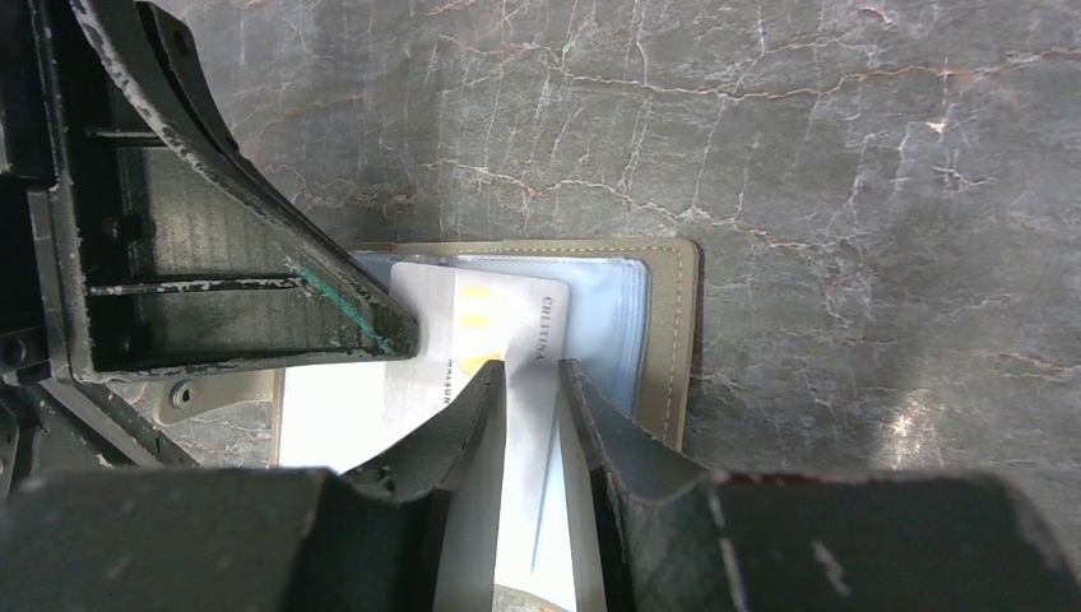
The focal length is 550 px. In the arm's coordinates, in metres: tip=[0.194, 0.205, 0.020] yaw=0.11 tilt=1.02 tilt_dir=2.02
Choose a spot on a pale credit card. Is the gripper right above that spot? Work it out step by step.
Pale credit card: pixel (490, 315)
Where the gripper would land: (547, 369)
Offset right in the image ≈ -0.018 m
Offset up in the image ≈ 0.015 m
Image right, in the arm's axes = (cos(yaw), sin(yaw)) = (cos(0.11), sin(0.11)) = (0.994, 0.110)
Image up, in the arm's axes = (-sin(yaw), cos(yaw)) = (-0.110, 0.994)
Move = offset right · image right + offset up · image up = -0.018 · (0.994, 0.110) + 0.015 · (-0.110, 0.994) = (-0.020, 0.013) m
Goal = tip + move = (0.194, 0.205) + (-0.020, 0.013) = (0.174, 0.218) m
Length of the move = √((-0.020)² + 0.013²) = 0.024 m
Lined up (within 0.02 m)? 0.024 ≥ 0.02, so no
